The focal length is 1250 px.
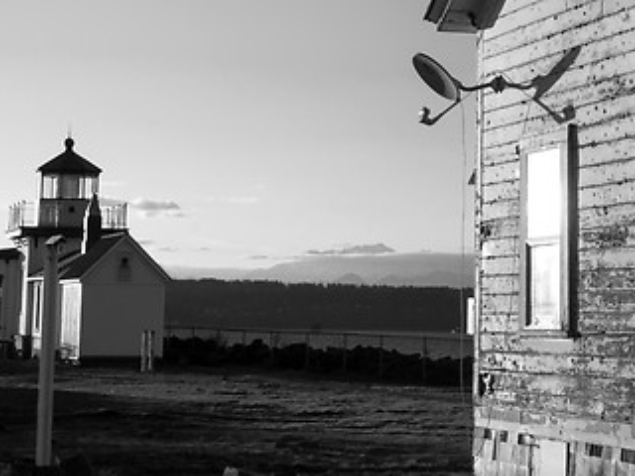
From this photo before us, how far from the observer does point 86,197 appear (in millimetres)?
43543

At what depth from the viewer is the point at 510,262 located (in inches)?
391

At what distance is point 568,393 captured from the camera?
915 centimetres

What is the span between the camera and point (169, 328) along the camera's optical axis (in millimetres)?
50764

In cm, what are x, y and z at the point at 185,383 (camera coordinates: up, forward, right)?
(-344, 2979, -310)

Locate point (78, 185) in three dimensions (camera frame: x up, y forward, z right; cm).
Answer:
(179, 4331, -812)

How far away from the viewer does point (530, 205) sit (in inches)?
381

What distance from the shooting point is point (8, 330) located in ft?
152

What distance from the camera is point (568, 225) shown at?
912 cm

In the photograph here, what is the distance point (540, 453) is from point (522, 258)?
1.51m

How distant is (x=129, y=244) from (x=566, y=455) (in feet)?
100

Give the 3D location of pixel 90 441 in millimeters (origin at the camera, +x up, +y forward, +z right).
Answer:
(-2584, 16119, -2875)

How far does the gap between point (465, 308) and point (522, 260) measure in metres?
1.73

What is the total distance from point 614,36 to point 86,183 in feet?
118

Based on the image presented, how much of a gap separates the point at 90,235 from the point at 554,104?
111 ft

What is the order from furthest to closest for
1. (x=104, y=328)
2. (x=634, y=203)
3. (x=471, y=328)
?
(x=104, y=328), (x=471, y=328), (x=634, y=203)

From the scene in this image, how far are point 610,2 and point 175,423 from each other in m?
12.0

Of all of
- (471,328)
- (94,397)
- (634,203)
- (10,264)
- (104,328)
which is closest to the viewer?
(634,203)

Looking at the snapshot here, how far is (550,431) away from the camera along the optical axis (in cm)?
932

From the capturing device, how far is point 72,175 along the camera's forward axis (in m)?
43.2

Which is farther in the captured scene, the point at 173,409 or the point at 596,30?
the point at 173,409

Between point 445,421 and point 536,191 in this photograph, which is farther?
point 445,421

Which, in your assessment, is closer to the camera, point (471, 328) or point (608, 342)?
point (608, 342)
